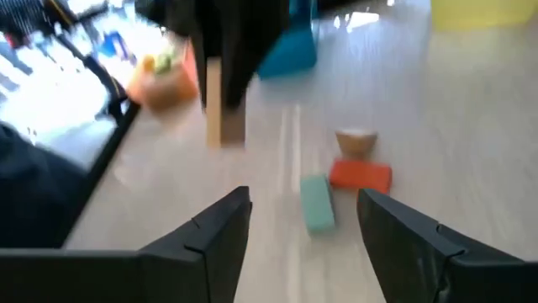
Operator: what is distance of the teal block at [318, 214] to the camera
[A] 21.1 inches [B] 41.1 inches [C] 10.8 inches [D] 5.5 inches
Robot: [C]
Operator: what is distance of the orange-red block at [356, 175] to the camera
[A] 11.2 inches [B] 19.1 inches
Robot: [A]
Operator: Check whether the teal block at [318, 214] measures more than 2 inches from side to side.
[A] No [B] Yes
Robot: [A]
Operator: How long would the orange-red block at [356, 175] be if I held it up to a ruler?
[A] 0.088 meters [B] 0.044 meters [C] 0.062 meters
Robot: [C]
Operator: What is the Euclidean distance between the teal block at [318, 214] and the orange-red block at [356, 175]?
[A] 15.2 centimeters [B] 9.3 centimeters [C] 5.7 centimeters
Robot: [C]
